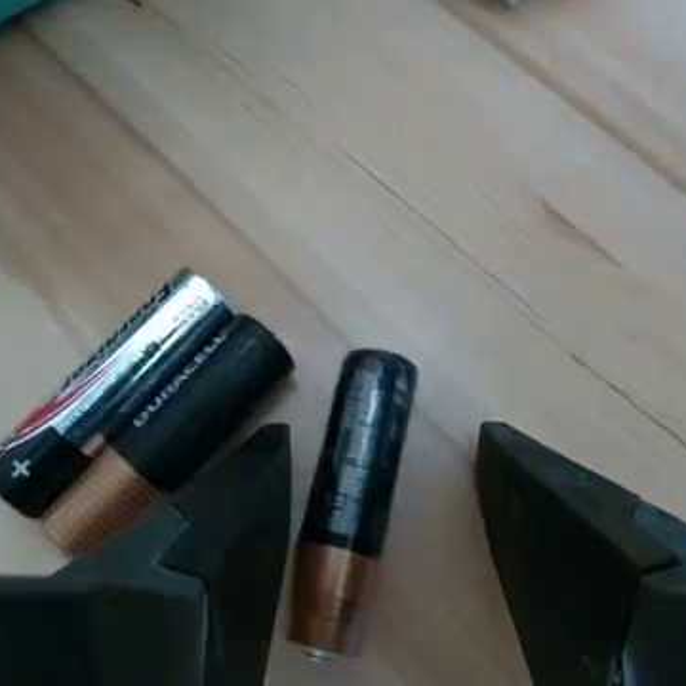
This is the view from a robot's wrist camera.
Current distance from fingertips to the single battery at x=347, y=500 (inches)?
The gap is 0.5 inches.

